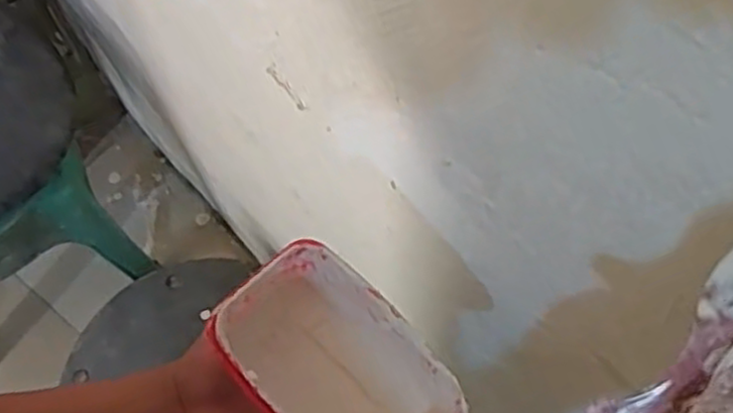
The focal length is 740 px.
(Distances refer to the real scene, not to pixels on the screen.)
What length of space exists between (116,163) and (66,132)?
602 millimetres

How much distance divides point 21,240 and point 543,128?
1.028 meters

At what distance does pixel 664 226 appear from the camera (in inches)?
13.35

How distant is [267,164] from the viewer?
952 mm

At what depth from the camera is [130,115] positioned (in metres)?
1.761

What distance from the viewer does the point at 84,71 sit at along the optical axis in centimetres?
159.9

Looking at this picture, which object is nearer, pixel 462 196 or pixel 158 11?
pixel 462 196

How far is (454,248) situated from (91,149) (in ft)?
4.393

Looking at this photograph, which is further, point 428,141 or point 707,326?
point 428,141

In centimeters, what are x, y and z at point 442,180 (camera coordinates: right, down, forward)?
(5.4, -1.8, 53.0)

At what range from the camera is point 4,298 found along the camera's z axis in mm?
1539

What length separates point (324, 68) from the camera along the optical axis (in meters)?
0.580

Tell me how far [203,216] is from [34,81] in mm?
614

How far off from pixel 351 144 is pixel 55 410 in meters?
0.307

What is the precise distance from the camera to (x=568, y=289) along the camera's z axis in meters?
0.473

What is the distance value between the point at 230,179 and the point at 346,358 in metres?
0.831

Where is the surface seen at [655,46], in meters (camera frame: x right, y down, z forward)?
(0.106, -0.058, 0.279)

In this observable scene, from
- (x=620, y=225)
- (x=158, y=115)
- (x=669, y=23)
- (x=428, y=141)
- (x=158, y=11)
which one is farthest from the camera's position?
(x=158, y=115)

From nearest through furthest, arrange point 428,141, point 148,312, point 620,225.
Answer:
point 620,225 < point 428,141 < point 148,312

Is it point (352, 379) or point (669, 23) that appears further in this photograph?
point (352, 379)

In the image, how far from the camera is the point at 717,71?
26.1cm

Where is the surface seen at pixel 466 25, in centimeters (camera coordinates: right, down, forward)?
(4.9, -8.7, 37.2)

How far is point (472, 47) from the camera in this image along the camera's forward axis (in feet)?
1.250
